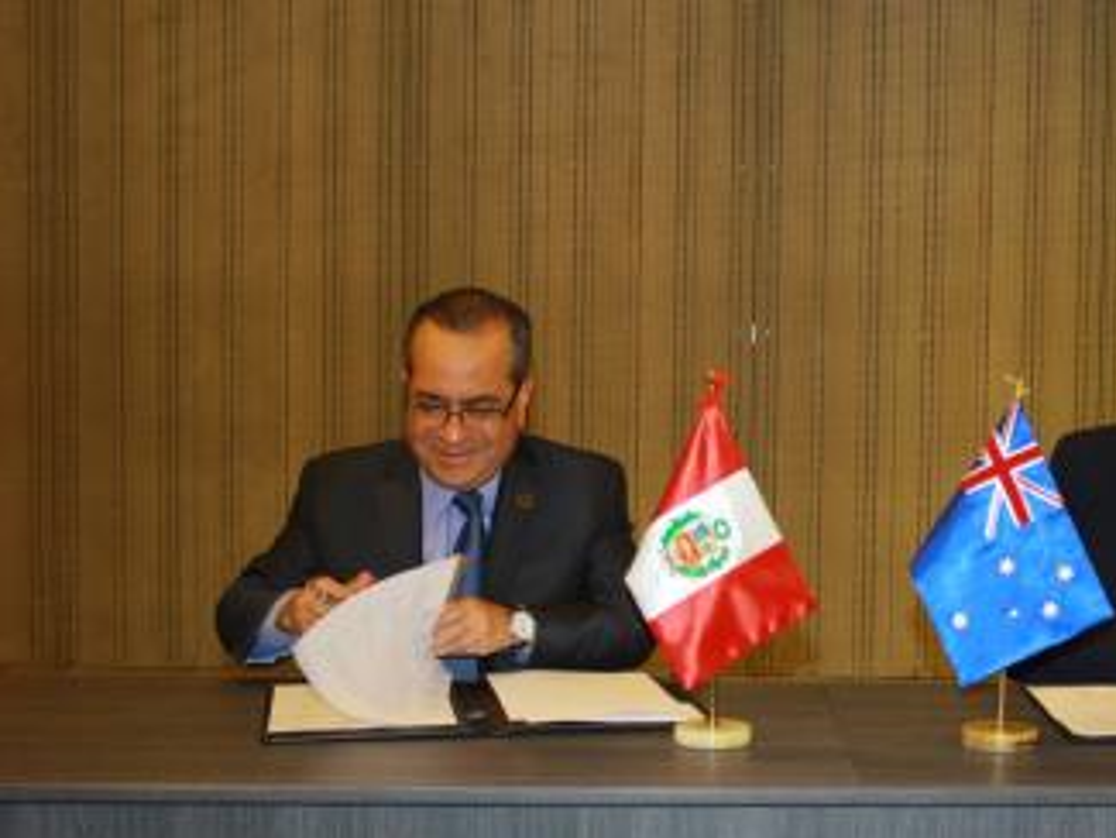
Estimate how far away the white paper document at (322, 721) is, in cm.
258.8
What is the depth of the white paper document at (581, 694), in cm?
274.2
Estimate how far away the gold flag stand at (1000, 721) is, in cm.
251.8
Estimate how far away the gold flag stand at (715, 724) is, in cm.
248.0
